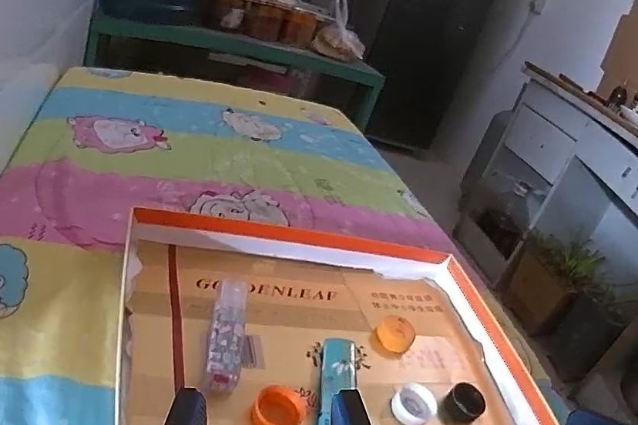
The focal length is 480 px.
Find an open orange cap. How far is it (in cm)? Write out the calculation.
Position in the image: (279, 408)
Endpoints: (252, 404), (303, 420)
Apparent span = √((303 - 252)² + (420 - 404)²) = 53 px
Real span ≈ 3.2 cm
Depth = focal length × real span / apparent span = 480 × 3.2 / 53 = 29.0 cm
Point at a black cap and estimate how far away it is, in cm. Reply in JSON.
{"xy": [461, 403], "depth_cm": 31.6}
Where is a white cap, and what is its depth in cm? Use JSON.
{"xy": [413, 406], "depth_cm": 31.0}
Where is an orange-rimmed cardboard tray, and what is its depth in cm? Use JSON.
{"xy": [280, 235], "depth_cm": 38.9}
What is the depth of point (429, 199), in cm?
203.9
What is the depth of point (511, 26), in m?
2.041
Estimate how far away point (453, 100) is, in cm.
244.9
